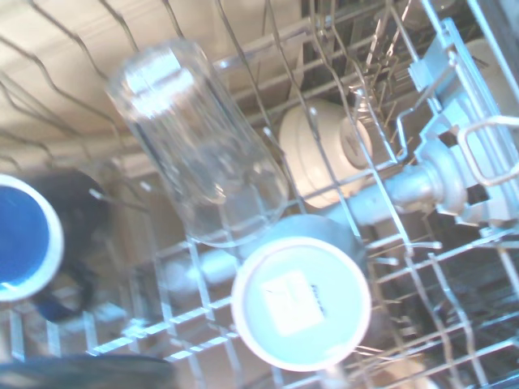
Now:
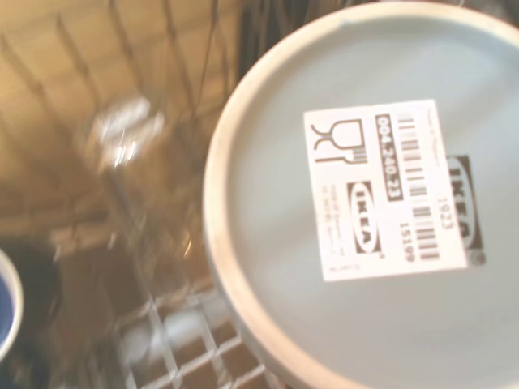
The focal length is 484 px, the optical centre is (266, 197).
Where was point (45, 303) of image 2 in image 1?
[93, 232]
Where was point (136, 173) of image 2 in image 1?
[166, 123]
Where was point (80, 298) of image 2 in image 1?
[127, 227]
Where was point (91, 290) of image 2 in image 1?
[137, 221]
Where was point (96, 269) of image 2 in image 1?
[143, 201]
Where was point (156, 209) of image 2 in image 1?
[187, 158]
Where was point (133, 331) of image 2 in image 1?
[173, 262]
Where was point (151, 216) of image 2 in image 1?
[182, 165]
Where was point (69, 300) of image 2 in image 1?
[117, 228]
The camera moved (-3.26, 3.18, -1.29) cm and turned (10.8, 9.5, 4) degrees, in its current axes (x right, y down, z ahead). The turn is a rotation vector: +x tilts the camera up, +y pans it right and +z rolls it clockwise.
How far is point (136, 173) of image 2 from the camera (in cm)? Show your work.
Same point in image 1: (166, 123)
Lens distortion: small
Corrected for the turn = (166, 123) rotated by (-10.8, -9.5, -4) degrees = (78, 224)
Disparity in x = 78 - 136 = -58 px
Pixels from centre = 78 - 266 = -188 px
Depth = (focal length * move right - pixels from centre * move ahead) / disparity = (484 * (-3.26) - (-188) * (-1.29)) / (-58) = (-1577.84 - 242.52) / (-58) = -1820.36 / (-58) = 31.4 cm
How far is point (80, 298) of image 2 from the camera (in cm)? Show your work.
Same point in image 1: (127, 227)
Lens distortion: small
Corrected for the turn = (127, 227) rotated by (-10.8, -9.5, -4) degrees = (34, 340)
Disparity in x = 34 - 80 = -46 px
Pixels from centre = 34 - 266 = -232 px
Depth = (focal length * move right - pixels from centre * move ahead) / disparity = (484 * (-3.26) - (-232) * (-1.29)) / (-46) = (-1577.84 - 299.28) / (-46) = -1877.12 / (-46) = 40.8 cm
